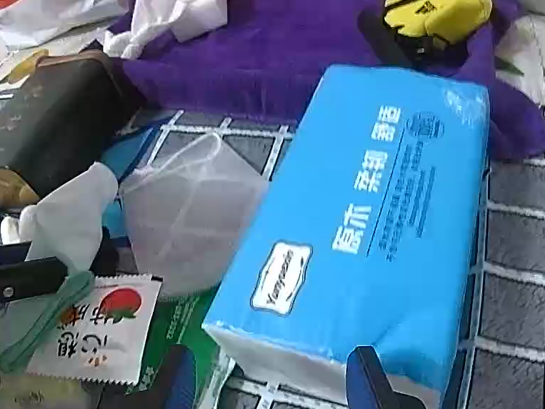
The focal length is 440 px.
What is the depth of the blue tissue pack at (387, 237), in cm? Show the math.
Real span ≈ 8.6 cm
Edge pixels: (254, 213), (475, 253)
Apparent span = √((475 − 254)² + (253 − 213)²) = 225 px
Depth = focal length × real span / apparent span = 440 × 8.6 / 225 = 16.8 cm
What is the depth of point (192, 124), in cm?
30.1
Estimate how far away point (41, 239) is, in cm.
20.1
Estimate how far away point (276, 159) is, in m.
0.267
